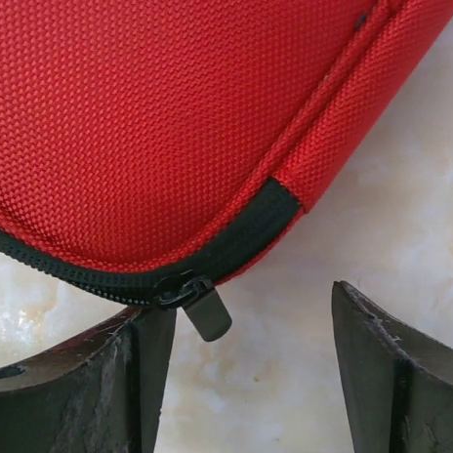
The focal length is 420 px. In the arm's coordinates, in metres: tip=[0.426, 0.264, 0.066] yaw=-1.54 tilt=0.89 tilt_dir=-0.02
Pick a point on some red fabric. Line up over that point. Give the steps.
Red fabric: pixel (103, 117)
Going straight down, the gripper lands at: (248, 283)
Error right in the picture ≈ -0.038 m
Error up in the picture ≈ 0.049 m
Picture right, in the arm's axes = (cos(yaw), sin(yaw)) = (cos(-1.54), sin(-1.54)) = (0.031, -1.000)
Picture up, in the arm's axes = (-sin(yaw), cos(yaw)) = (1.000, 0.031)
Move = error right × picture right + error up × picture up = -0.038 × (0.031, -1.000) + 0.049 × (1.000, 0.031) = (0.048, 0.040) m
Goal = tip + move = (0.426, 0.264) + (0.048, 0.040) = (0.474, 0.304) m
Distance to move = √(0.048² + 0.040²) = 0.062 m
Already lined up (within 0.02 m)? 0.062 ≥ 0.02, so no
